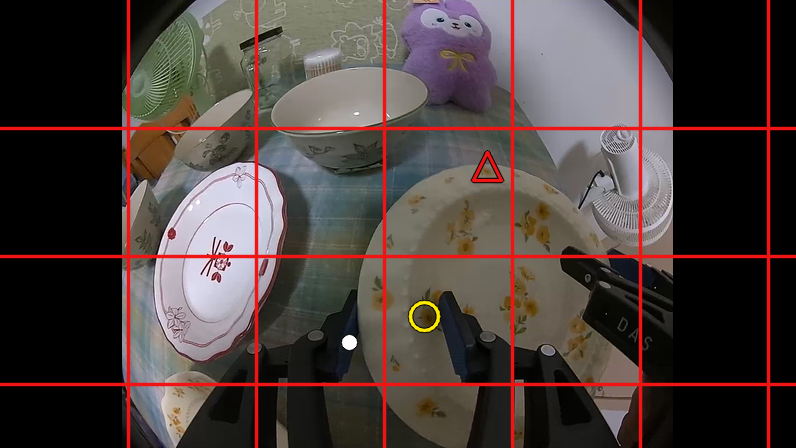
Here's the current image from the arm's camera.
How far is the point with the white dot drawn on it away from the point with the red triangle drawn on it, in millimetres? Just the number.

154

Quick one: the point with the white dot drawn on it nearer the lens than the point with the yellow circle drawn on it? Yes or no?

Yes.

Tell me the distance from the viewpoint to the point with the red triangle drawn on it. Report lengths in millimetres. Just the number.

151

